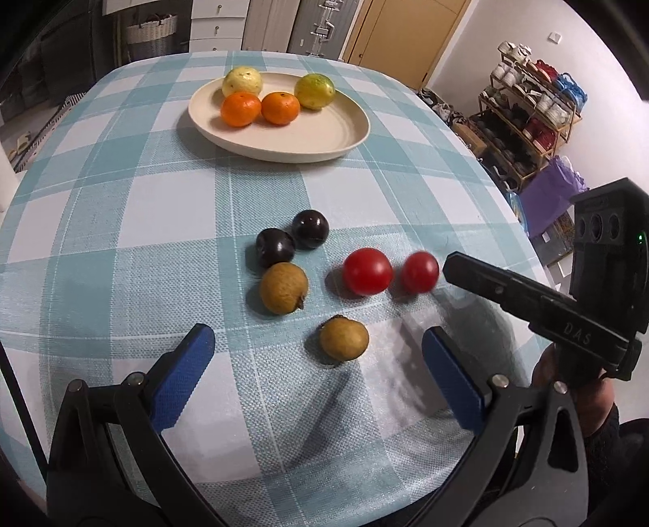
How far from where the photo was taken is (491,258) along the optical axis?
0.263 m

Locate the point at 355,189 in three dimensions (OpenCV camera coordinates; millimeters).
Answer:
(39, -67, 249)

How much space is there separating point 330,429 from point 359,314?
8.6cm

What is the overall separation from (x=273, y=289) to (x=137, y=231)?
12.6cm

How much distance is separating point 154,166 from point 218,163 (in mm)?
67

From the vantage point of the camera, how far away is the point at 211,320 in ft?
0.484

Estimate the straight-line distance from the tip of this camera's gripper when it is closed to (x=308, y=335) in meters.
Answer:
0.037

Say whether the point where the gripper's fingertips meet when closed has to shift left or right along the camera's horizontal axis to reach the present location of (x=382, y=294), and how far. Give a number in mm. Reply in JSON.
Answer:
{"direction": "right", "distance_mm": 51}

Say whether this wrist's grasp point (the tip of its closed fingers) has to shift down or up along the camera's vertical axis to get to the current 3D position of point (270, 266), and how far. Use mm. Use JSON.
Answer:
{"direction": "up", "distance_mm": 26}

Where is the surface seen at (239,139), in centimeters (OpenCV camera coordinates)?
(-8.4, -12.3, 23.9)

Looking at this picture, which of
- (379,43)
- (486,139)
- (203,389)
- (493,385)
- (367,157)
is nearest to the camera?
(493,385)

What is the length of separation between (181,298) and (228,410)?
0.260 feet

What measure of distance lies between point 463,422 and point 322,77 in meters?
0.364

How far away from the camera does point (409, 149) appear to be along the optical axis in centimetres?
33.3

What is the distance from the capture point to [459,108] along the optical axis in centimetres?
191.5

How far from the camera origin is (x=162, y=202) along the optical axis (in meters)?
0.181

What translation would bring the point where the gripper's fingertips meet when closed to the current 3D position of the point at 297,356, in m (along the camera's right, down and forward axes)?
(-0.013, 0.031, 0.021)

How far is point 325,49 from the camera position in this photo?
137.3cm

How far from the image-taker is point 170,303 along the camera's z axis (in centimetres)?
14.5

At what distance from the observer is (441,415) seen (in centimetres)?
15.0

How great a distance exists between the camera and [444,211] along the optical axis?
27.8cm

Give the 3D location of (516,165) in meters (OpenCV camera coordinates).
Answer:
(1.399, -0.626, 1.256)

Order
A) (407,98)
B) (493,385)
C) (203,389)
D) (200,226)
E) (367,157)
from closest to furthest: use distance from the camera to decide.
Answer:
(493,385) < (203,389) < (200,226) < (367,157) < (407,98)

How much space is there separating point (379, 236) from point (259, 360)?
148 millimetres

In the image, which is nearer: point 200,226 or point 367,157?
point 200,226

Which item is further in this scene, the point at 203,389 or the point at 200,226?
the point at 200,226

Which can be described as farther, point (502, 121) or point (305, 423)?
point (502, 121)
